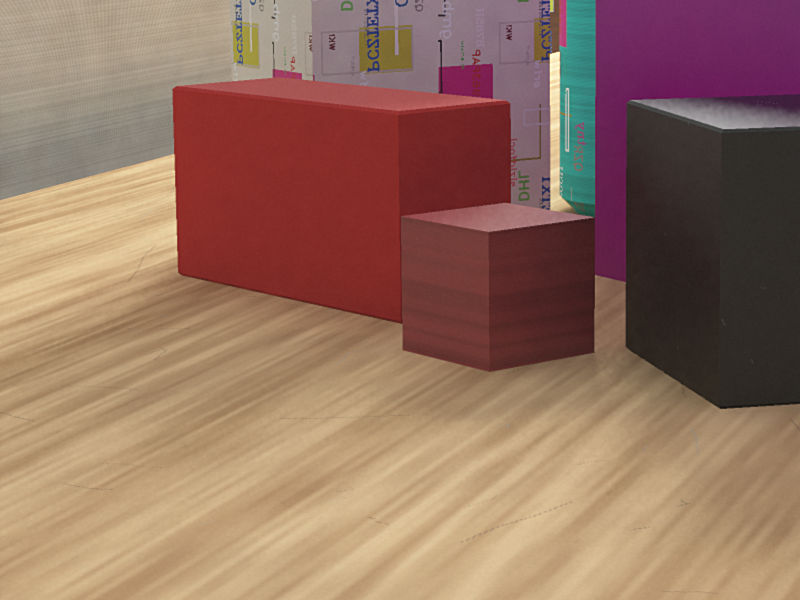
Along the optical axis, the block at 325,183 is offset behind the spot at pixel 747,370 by 0.128 m.
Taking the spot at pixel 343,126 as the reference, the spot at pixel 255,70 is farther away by 0.135 m.
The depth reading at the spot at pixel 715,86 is 0.687 m.
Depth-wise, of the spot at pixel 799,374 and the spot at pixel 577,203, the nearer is the spot at pixel 799,374.
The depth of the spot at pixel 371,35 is 0.787 m.
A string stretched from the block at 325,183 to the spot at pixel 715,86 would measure 0.117 m.
